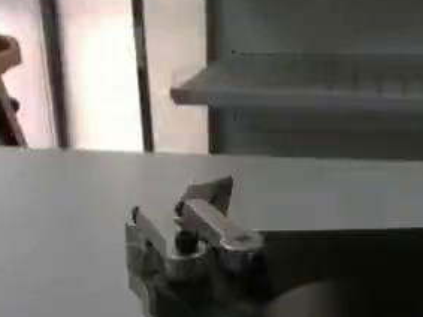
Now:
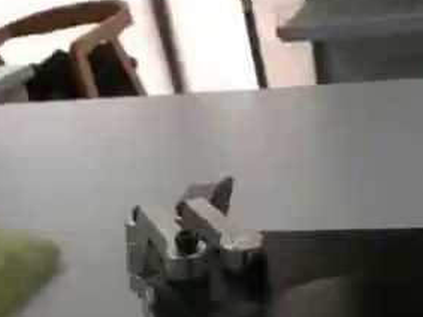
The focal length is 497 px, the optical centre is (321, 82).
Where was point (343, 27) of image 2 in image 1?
[243, 96]
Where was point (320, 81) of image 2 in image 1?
[215, 149]
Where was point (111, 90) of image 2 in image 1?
out of view
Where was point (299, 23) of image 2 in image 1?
[198, 86]
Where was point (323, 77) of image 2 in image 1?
[217, 144]
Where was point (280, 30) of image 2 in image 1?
[175, 92]
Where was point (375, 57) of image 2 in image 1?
[268, 128]
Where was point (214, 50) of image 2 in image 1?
[105, 102]
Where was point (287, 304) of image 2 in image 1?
on the gripper
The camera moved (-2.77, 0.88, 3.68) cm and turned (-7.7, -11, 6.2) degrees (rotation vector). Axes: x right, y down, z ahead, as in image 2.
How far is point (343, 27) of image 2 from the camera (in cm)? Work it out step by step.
Same point in image 1: (243, 96)
Lens distortion: small
Corrected for the turn = (243, 96) rotated by (7.7, 11, -6.2) degrees = (337, 32)
Shift in x = 337 - 343 = -6 px, too small to triangulate
Depth by eye: about 108.7 cm
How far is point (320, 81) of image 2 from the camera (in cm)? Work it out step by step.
Same point in image 1: (215, 149)
Lens distortion: small
Corrected for the turn = (215, 149) rotated by (7.7, 11, -6.2) degrees = (316, 87)
Shift in y = 87 - 81 = 6 px, too small to triangulate
Depth by eye: about 157.4 cm
